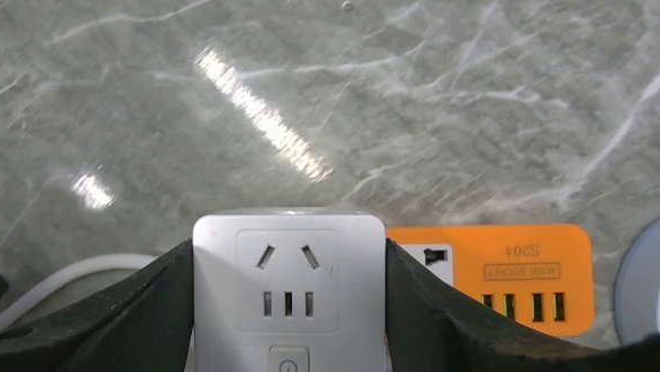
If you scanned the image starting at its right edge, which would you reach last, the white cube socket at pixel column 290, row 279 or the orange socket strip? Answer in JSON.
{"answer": "the white cube socket"}
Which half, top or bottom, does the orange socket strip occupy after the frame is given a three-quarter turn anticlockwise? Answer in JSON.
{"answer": "bottom"}
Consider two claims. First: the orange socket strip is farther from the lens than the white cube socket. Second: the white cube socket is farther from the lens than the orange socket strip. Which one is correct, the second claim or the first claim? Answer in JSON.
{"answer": "the first claim"}
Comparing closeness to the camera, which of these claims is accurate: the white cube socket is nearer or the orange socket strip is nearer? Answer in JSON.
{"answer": "the white cube socket is nearer"}
